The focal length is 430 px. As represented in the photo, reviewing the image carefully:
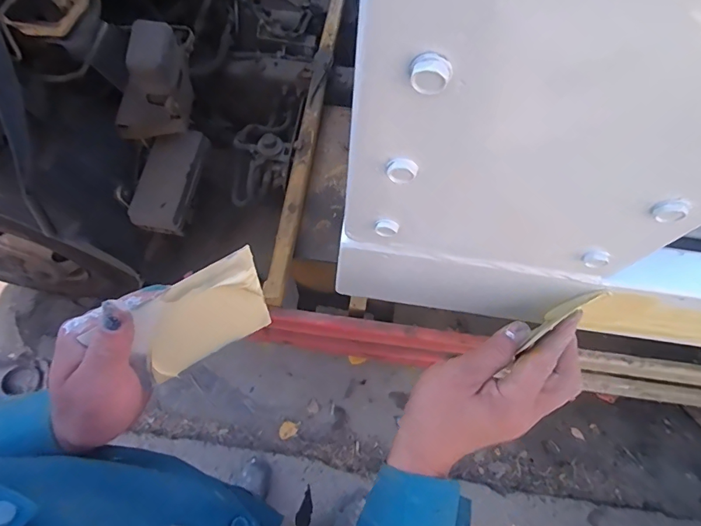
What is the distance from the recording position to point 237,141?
47.93 inches

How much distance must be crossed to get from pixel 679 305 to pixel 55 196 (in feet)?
3.88

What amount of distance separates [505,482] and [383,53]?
5.178ft

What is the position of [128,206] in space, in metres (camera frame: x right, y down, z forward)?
(-0.553, -0.142, 1.070)

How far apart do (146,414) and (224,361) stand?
0.31m

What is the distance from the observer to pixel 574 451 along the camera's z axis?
1.47 meters

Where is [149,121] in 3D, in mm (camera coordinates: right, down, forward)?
(-471, -330, 1003)

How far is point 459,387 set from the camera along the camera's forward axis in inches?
13.09

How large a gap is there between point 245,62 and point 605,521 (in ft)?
5.68

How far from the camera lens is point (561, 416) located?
1549 mm

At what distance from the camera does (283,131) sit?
1206 millimetres

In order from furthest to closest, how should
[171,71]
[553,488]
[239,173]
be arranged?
1. [553,488]
2. [239,173]
3. [171,71]

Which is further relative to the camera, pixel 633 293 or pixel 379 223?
pixel 633 293

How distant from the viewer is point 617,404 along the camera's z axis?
151.7cm

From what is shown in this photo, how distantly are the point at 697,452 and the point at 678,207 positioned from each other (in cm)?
169.4

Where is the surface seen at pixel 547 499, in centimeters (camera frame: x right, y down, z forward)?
(62.4, 75.0, 136.2)

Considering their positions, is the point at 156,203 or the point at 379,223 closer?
the point at 379,223

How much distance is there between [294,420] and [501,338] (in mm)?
1295

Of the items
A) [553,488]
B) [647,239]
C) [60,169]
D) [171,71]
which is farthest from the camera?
[553,488]

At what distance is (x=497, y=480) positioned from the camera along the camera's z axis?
1.44m

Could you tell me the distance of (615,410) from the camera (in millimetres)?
1506

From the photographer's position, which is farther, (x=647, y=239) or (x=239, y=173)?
(x=239, y=173)

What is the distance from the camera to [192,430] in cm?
146.8
